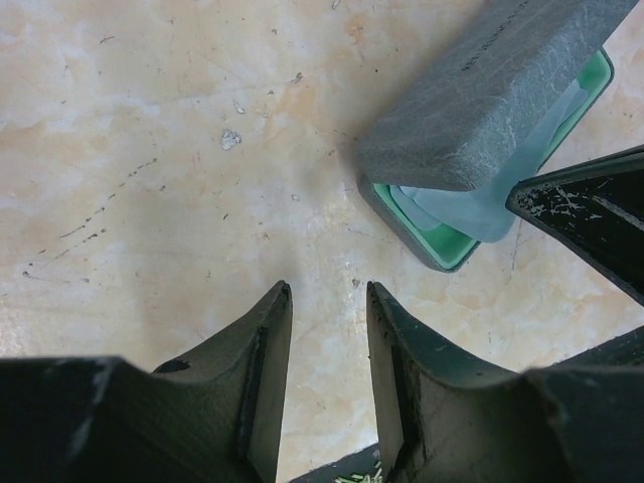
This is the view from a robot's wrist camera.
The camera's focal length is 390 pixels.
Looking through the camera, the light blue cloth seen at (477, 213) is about twenty centimetres away.
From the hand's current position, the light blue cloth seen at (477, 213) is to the right.
